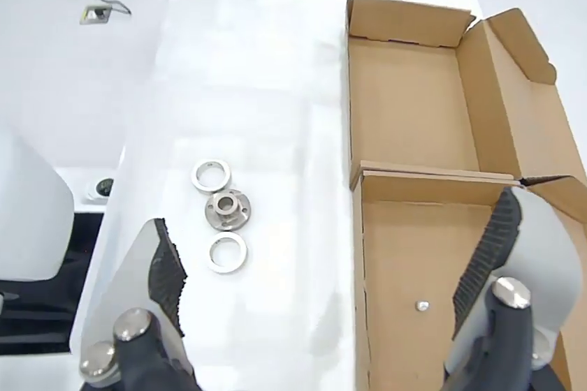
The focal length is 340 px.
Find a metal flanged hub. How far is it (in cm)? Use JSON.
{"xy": [228, 209], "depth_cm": 42.0}
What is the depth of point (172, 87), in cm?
49.6
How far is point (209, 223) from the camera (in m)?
0.414
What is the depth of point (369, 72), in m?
0.557
